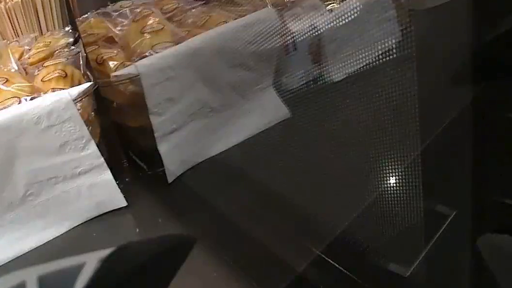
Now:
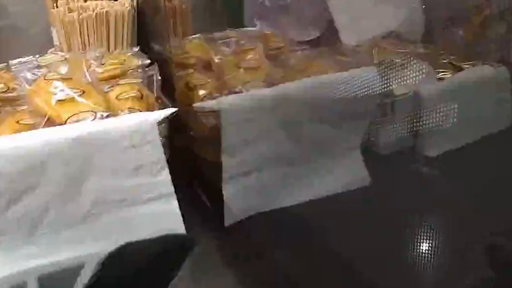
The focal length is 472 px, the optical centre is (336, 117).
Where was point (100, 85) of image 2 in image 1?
[29, 70]
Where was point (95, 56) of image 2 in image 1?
[28, 42]
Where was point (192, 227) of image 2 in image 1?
[133, 192]
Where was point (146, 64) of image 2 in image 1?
[70, 42]
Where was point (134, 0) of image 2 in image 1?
out of view
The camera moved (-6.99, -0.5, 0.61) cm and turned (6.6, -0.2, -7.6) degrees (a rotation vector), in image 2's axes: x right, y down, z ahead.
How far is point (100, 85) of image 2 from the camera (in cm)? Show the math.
In image 1: (29, 70)
Lens distortion: too large to triangulate
Depth by eye ≈ 42.9 cm
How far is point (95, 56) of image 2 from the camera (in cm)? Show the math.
In image 1: (28, 42)
Lens distortion: too large to triangulate
Depth by eye ≈ 49.8 cm
